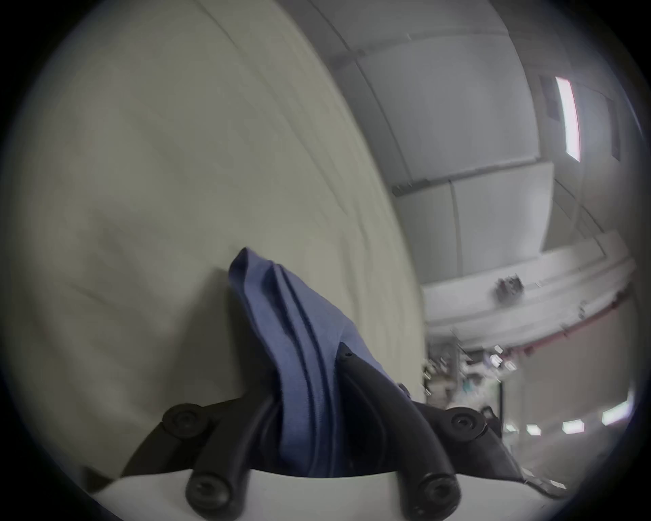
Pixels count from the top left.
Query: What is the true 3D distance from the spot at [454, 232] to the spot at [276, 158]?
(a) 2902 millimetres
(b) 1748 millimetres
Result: (b) 1748 millimetres
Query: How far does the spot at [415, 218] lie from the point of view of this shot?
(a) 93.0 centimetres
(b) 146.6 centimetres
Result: (b) 146.6 centimetres
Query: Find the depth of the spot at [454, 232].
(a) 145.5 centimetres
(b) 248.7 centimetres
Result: (a) 145.5 centimetres
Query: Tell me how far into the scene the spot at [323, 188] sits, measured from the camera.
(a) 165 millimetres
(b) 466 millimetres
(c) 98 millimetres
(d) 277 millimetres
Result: (d) 277 millimetres
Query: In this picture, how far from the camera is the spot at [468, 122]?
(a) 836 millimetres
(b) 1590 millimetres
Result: (a) 836 millimetres
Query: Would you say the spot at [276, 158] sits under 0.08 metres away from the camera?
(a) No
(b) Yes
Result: (a) No
